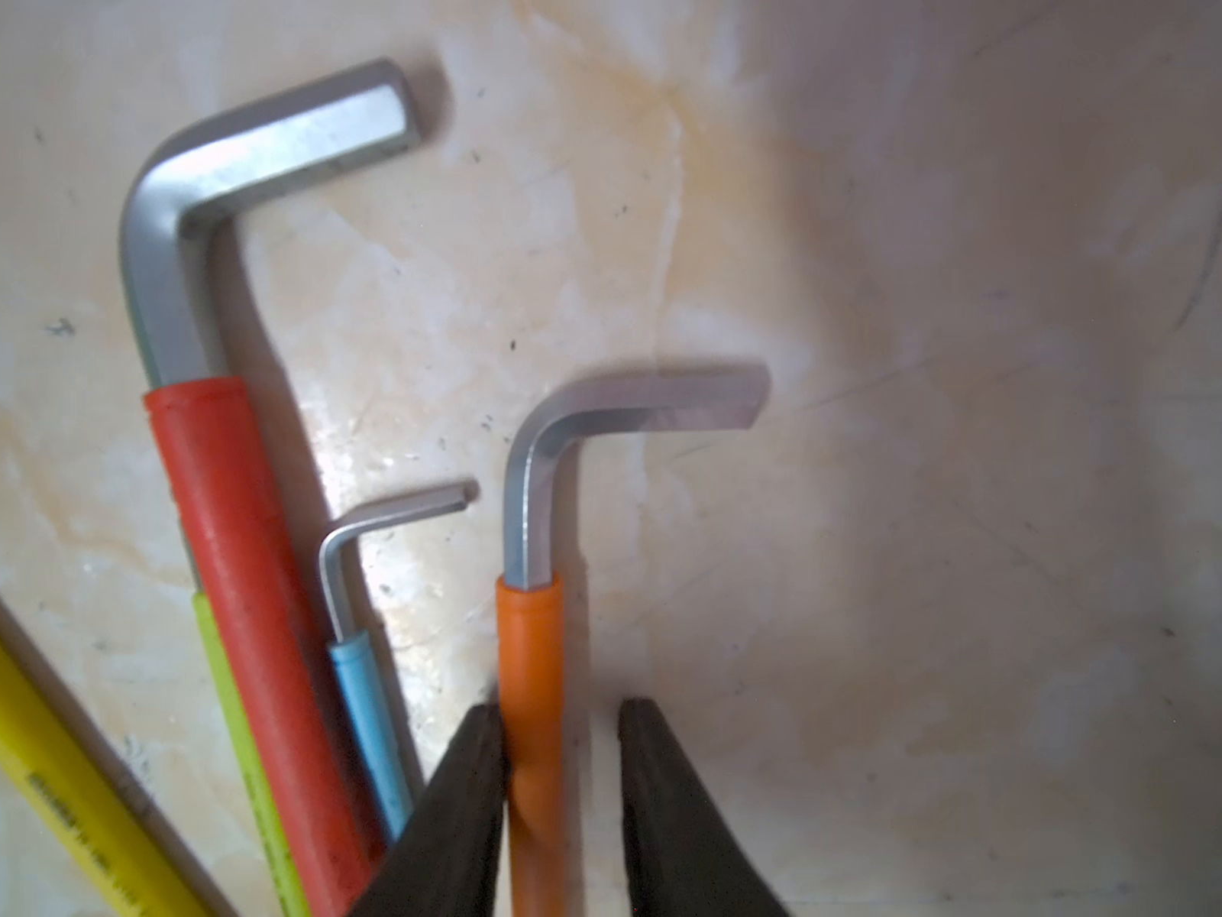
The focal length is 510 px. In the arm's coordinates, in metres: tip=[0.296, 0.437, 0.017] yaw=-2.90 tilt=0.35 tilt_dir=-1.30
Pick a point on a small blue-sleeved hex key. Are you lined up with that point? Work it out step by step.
Small blue-sleeved hex key: at (365, 707)
Spot straight below the gripper: (557, 745)
Offset right in the picture ~ -0.035 m
Offset up in the picture ~ 0.008 m
Picture right, in the arm's axes = (cos(yaw), sin(yaw)) = (cos(-2.90), sin(-2.90)) = (-0.971, -0.239)
Picture up, in the arm's axes = (-sin(yaw), cos(yaw)) = (0.239, -0.971)
Move = offset right * picture right + offset up * picture up = -0.035 * (-0.971, -0.239) + 0.008 * (0.239, -0.971) = (0.036, 0.001) m
Target = tip + move = (0.296, 0.437) + (0.036, 0.001) = (0.332, 0.438) m
Distance to move = sqrt(0.036**2 + 0.001**2) = 0.036 m
Lined up (within 0.02 m)? 0.036 >= 0.02, so no
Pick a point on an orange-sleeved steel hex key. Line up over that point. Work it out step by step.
Orange-sleeved steel hex key: at (531, 634)
Spot straight below the gripper: (557, 745)
Offset right in the picture ~ -0.004 m
Offset up in the picture ~ 0.025 m
Picture right, in the arm's axes = (cos(yaw), sin(yaw)) = (cos(-2.90), sin(-2.90)) = (-0.971, -0.239)
Picture up, in the arm's axes = (-sin(yaw), cos(yaw)) = (0.239, -0.971)
Move = offset right * picture right + offset up * picture up = -0.004 * (-0.971, -0.239) + 0.025 * (0.239, -0.971) = (0.010, -0.023) m
Target = tip + move = (0.296, 0.437) + (0.010, -0.023) = (0.306, 0.414) m
Distance to move = sqrt(0.010**2 + (-0.023)**2) = 0.025 m
Lined up before moving (within 0.02 m)? 0.025 >= 0.02, so no
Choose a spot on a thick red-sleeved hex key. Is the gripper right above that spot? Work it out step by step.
Thick red-sleeved hex key: at (238, 557)
Spot straight below the gripper: (557, 745)
Offset right in the picture ~ -0.052 m
Offset up in the picture ~ 0.035 m
Picture right, in the arm's axes = (cos(yaw), sin(yaw)) = (cos(-2.90), sin(-2.90)) = (-0.971, -0.239)
Picture up, in the arm's axes = (-sin(yaw), cos(yaw)) = (0.239, -0.971)
Move = offset right * picture right + offset up * picture up = -0.052 * (-0.971, -0.239) + 0.035 * (0.239, -0.971) = (0.059, -0.022) m
Target = tip + move = (0.296, 0.437) + (0.059, -0.022) = (0.355, 0.415) m
Distance to move = sqrt(0.059**2 + (-0.022)**2) = 0.063 m
Lined up (within 0.02 m)? 0.063 >= 0.02, so no
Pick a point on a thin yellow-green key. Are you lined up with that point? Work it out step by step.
Thin yellow-green key: at (243, 763)
Spot straight below the gripper: (557, 745)
Offset right in the picture ~ -0.057 m
Offset up in the picture ~ -0.002 m
Picture right, in the arm's axes = (cos(yaw), sin(yaw)) = (cos(-2.90), sin(-2.90)) = (-0.971, -0.239)
Picture up, in the arm's axes = (-sin(yaw), cos(yaw)) = (0.239, -0.971)
Move = offset right * picture right + offset up * picture up = -0.057 * (-0.971, -0.239) + (-0.002) * (0.239, -0.971) = (0.055, 0.016) m
Target = tip + move = (0.296, 0.437) + (0.055, 0.016) = (0.351, 0.453) m
Distance to move = sqrt(0.055**2 + 0.016**2) = 0.057 m
Lined up (within 0.02 m)? 0.057 >= 0.02, so no
